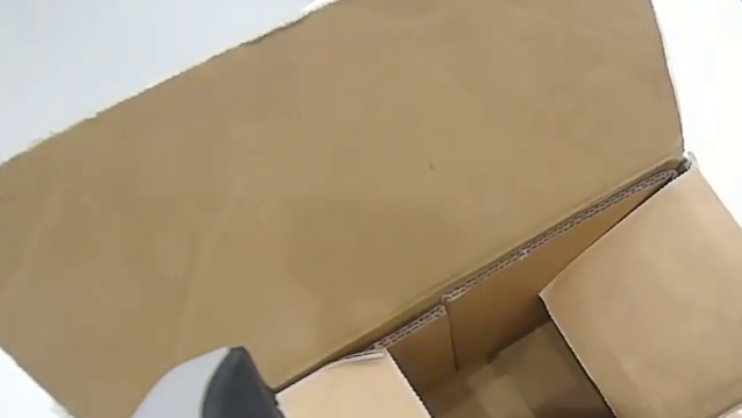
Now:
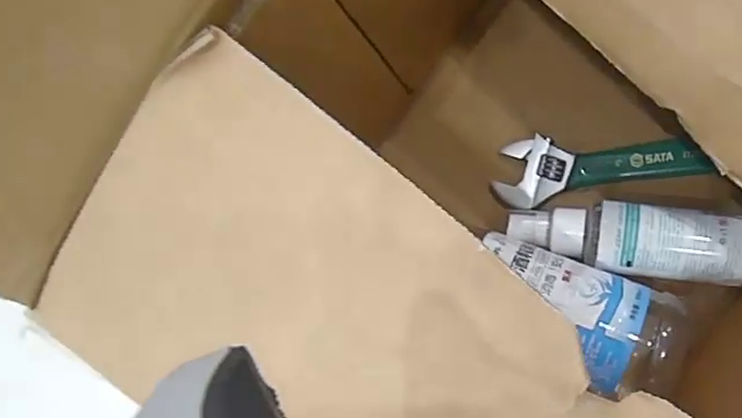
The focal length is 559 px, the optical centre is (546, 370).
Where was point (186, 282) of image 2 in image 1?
out of view
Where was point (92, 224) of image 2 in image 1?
out of view
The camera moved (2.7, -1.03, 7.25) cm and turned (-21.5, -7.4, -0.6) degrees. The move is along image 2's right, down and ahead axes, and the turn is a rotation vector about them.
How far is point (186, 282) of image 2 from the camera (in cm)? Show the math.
In image 1: out of view, so can't triangulate
Depth by eye ≈ 18.4 cm
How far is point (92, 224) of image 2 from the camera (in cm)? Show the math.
In image 1: out of view, so can't triangulate
Depth by eye ≈ 18.4 cm
